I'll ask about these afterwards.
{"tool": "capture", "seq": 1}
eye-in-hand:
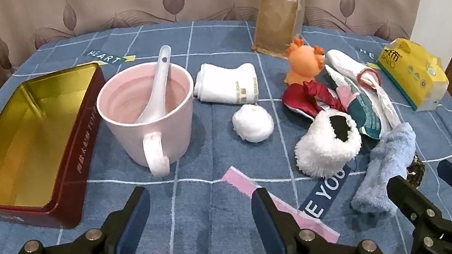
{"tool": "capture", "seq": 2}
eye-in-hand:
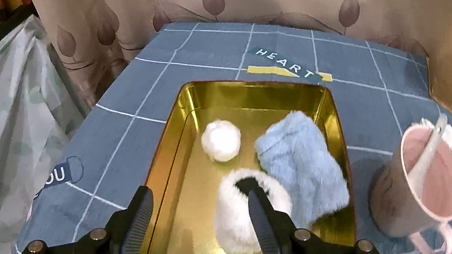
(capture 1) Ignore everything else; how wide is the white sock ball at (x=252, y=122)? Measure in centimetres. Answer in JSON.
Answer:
{"value_cm": 4.5}
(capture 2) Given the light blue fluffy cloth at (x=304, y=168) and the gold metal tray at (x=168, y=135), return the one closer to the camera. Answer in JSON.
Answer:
{"value": "light blue fluffy cloth"}
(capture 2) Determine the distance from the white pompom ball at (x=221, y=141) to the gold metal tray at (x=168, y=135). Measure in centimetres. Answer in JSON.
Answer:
{"value_cm": 5.4}
